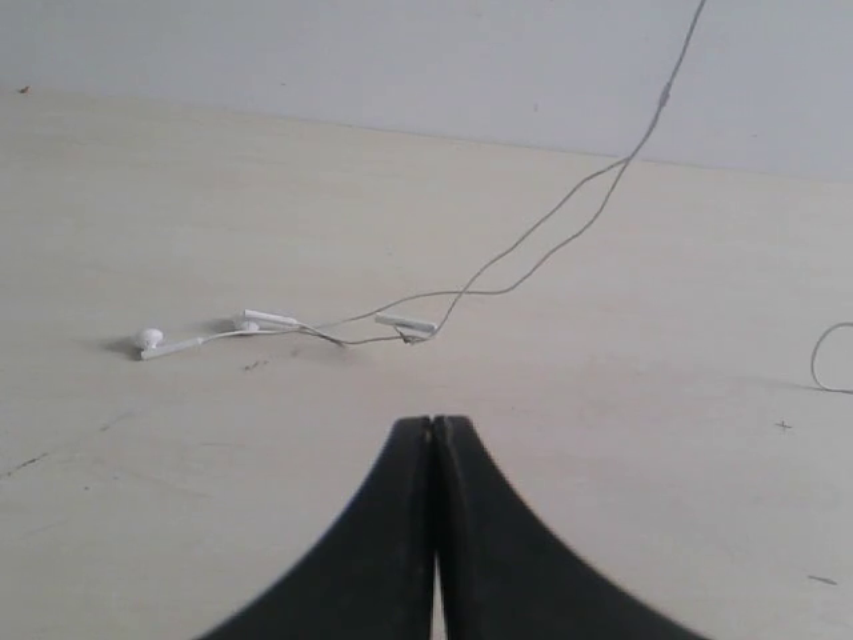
Looking at the image, is the earbuds near (151, 340) situated on the gripper's left or right? Answer: left
